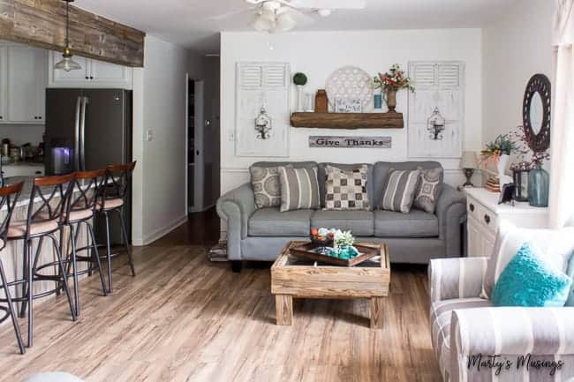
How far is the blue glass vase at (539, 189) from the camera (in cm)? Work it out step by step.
Edges: (539, 166), (537, 207)
True span ≈ 26.7 cm
Span in the image = √((539 − 537)² + (207 − 166)²) = 41 px
Focal length ≈ 570 px
Distance = focal length × true span ÷ span in the image = 570 × 26.7 ÷ 41 = 371.2 cm
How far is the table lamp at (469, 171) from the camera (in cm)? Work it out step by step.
Edges: (469, 150), (468, 186)
True span ≈ 35.7 cm
Span in the image = √((469 − 468)² + (186 − 150)²) = 36 px
Distance = focal length × true span ÷ span in the image = 570 × 35.7 ÷ 36 = 565.2 cm
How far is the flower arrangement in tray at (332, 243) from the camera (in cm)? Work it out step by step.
Edges: (312, 242), (354, 246)
True span ≈ 29.4 cm
Span in the image = √((354 − 312)² + (246 − 242)²) = 42 px
Distance = focal length × true span ÷ span in the image = 570 × 29.4 ÷ 42 = 399.0 cm
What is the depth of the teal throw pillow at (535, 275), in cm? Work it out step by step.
Edges: (493, 286), (571, 286)
True span ≈ 32.2 cm
Span in the image = 571 − 493 = 78 px
Distance = focal length × true span ÷ span in the image = 570 × 32.2 ÷ 78 = 235.3 cm
